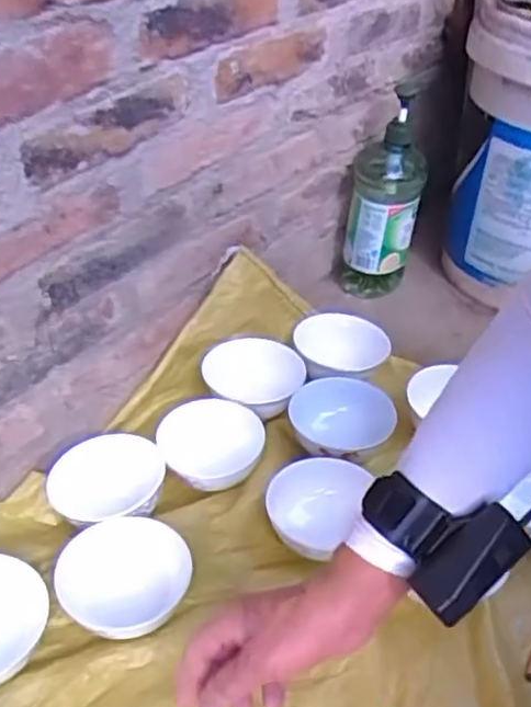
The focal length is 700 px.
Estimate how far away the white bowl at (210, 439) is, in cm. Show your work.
Endpoints: (155, 440), (265, 440)
Real size ≈ 11.5 cm
Apparent size = 265 - 155 = 110 px
Distance from the camera = focal length * real size / apparent size = 700 * 11.5 / 110 = 73.2 cm
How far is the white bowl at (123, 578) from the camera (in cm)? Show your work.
Endpoints: (52, 578), (192, 578)
Real size ≈ 12.4 cm
Apparent size = 192 - 52 = 140 px
Distance from the camera = focal length * real size / apparent size = 700 * 12.4 / 140 = 62.0 cm
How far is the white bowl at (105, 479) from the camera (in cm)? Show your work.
Endpoints: (45, 479), (164, 479)
Real size ≈ 11.4 cm
Apparent size = 164 - 45 = 119 px
Distance from the camera = focal length * real size / apparent size = 700 * 11.4 / 119 = 67.1 cm
